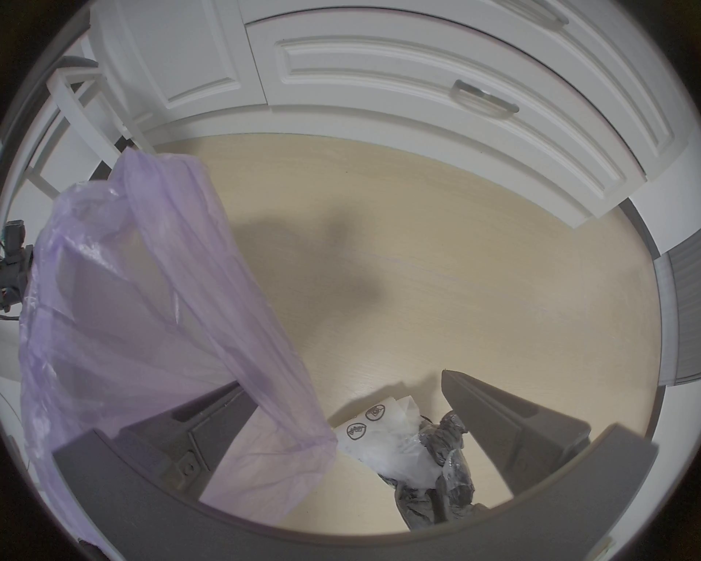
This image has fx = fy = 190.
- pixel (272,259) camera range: 11.0 inches
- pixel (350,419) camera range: 7.7 inches
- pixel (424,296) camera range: 10.3 inches
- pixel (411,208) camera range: 12.0 inches
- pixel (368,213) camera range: 11.8 inches
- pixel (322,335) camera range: 9.7 inches
